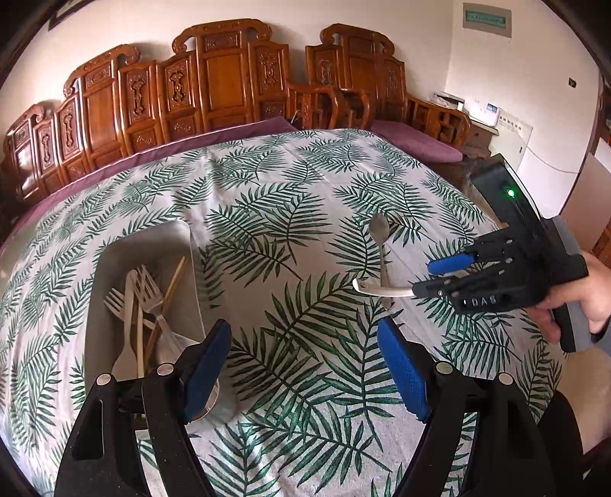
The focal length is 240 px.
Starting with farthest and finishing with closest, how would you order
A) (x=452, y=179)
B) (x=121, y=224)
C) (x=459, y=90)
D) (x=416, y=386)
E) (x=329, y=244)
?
(x=459, y=90) → (x=452, y=179) → (x=121, y=224) → (x=329, y=244) → (x=416, y=386)

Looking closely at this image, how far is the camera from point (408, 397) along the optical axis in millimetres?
73

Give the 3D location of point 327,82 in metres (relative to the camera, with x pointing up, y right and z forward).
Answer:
(1.000, 0.128, 1.045)

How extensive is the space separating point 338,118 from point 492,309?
0.754 meters

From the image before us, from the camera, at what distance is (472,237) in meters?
0.317

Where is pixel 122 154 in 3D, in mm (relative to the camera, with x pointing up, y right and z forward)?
(553, -955, 854)

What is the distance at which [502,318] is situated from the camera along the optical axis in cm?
21.3

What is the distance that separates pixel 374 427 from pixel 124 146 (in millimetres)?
1407

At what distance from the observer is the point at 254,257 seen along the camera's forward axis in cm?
27.0

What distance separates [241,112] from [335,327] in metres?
1.189

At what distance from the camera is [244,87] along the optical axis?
92.8 centimetres

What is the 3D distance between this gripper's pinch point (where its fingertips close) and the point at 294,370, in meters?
0.079

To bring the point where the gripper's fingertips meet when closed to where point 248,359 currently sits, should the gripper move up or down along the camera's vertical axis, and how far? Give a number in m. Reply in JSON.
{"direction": "down", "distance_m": 0.051}

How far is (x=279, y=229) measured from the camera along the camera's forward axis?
0.305 meters

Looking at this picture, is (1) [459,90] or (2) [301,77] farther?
(1) [459,90]

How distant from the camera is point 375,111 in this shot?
2.254 ft

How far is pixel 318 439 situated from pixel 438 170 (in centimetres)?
115.4

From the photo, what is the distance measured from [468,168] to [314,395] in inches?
66.32

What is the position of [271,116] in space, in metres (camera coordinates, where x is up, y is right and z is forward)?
(0.760, -0.177, 1.068)

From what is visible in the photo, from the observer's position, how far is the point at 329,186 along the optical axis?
1.266ft

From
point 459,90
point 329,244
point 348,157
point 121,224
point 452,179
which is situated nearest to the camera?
point 329,244

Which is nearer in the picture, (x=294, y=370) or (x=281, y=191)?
(x=294, y=370)

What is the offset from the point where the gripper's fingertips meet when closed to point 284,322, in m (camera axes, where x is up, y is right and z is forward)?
(-0.024, -0.019, 0.084)

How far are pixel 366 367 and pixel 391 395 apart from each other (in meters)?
0.035

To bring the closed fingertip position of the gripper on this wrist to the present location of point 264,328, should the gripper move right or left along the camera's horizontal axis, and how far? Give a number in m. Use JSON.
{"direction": "left", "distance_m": 0.037}

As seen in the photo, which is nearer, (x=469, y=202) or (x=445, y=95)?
(x=469, y=202)

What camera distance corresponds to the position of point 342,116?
674 mm
